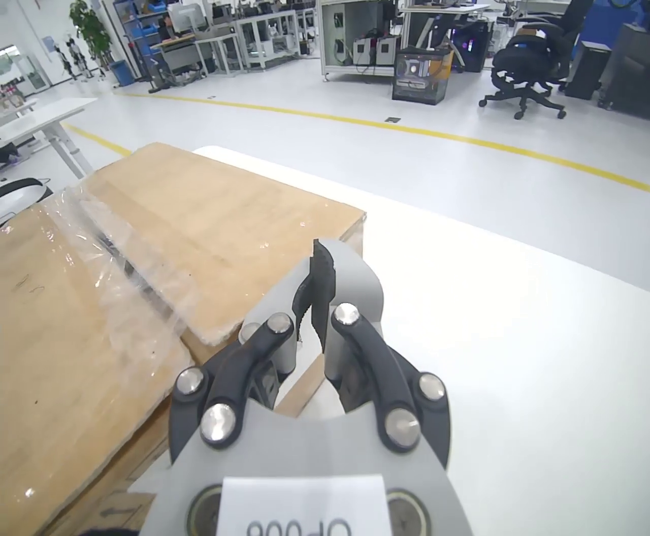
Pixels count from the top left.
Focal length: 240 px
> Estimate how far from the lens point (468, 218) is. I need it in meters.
1.23m
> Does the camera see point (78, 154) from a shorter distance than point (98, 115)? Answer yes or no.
yes
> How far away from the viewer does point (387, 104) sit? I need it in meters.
2.36m
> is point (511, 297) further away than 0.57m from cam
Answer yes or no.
no
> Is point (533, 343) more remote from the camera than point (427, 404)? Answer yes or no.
yes
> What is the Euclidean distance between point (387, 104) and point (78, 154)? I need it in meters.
2.59m
